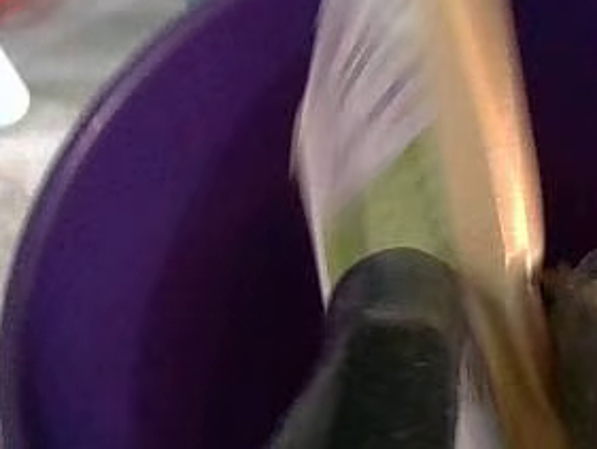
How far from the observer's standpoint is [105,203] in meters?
0.25

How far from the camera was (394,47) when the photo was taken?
11.7 cm

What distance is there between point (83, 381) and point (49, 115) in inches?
33.53

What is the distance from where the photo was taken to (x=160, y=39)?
0.26 m

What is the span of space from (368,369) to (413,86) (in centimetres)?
5.3

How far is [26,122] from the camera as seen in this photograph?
1.04 m

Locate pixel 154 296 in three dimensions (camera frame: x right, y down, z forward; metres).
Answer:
(-0.043, 0.022, 0.275)

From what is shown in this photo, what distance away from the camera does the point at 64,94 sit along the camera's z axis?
3.470ft

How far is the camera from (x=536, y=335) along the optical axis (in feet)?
0.30

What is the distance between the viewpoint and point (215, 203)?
0.29 meters

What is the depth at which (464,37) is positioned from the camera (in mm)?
105

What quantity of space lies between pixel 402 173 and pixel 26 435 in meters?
0.12

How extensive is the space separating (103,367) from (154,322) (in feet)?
0.10

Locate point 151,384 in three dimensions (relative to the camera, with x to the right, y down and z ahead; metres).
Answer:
(-0.043, 0.048, 0.271)

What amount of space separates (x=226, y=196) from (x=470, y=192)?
195 millimetres

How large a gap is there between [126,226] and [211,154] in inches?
1.46

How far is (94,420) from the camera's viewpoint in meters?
0.24

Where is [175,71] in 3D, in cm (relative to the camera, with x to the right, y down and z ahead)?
(-3.5, -4.4, 25.9)
